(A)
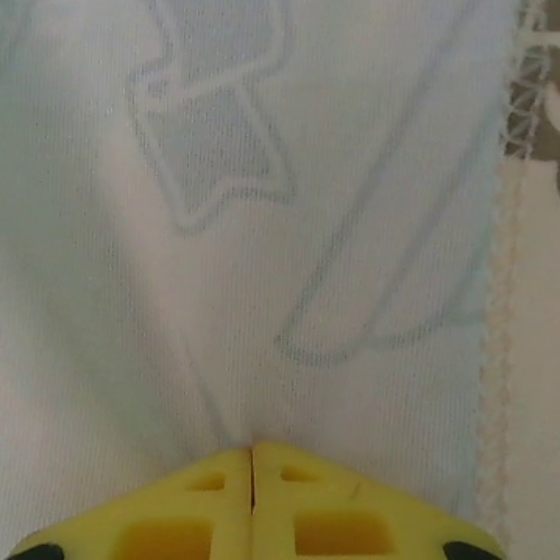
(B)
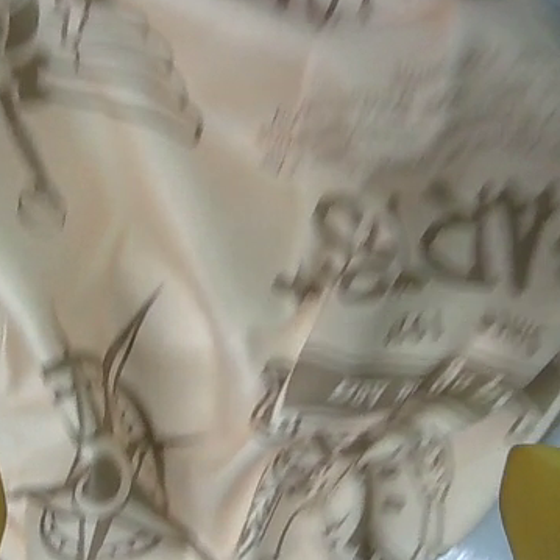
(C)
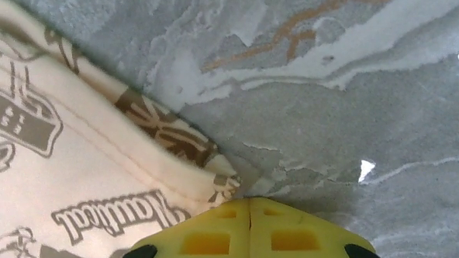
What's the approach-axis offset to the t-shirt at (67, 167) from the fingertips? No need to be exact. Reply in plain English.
About 1 centimetre.
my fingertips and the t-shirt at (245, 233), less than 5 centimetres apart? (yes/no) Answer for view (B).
No
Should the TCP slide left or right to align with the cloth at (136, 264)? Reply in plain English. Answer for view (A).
Left for the cloth at (136, 264).
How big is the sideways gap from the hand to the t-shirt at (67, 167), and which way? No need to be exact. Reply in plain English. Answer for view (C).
6 centimetres left, approximately.
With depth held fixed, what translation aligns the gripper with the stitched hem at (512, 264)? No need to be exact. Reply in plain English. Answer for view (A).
Correction is 4 centimetres right and 3 centimetres up.
